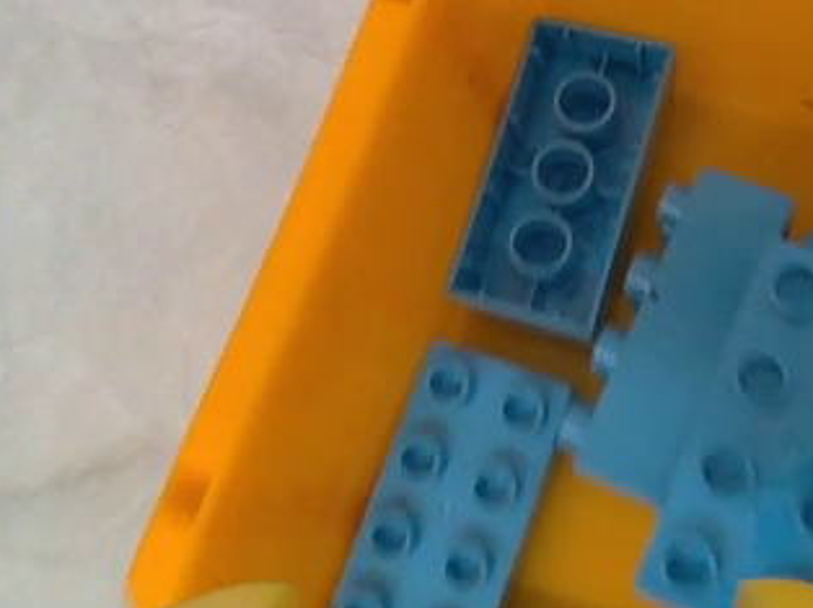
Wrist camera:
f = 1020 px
1. Using the usual image convention with the origin at the top-left corner, which has a smaller row index: the blue brick at x=454, y=495 or the blue lego at x=565, y=169?
the blue lego
2. If your eyes travel up the frame, which of the blue lego at x=565, y=169 or the blue brick at x=454, y=495 is the final one they meet?
the blue lego
